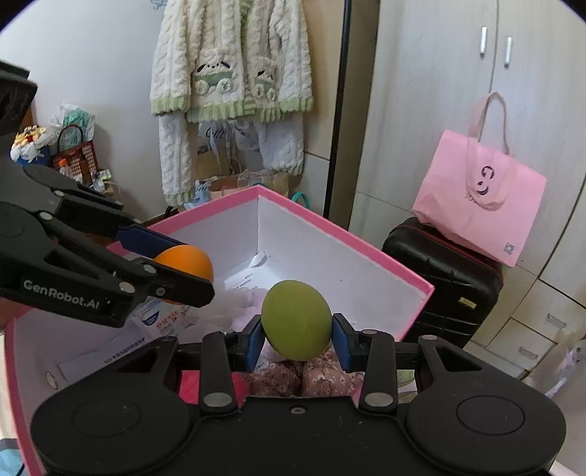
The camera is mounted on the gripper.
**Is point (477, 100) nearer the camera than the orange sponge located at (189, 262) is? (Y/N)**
N

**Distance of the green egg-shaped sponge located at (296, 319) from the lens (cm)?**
12.2cm

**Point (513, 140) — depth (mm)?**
498mm

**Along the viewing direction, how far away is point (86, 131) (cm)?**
82.1cm

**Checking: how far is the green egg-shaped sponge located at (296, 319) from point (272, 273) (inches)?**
8.2in

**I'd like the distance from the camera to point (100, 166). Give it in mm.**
1014mm

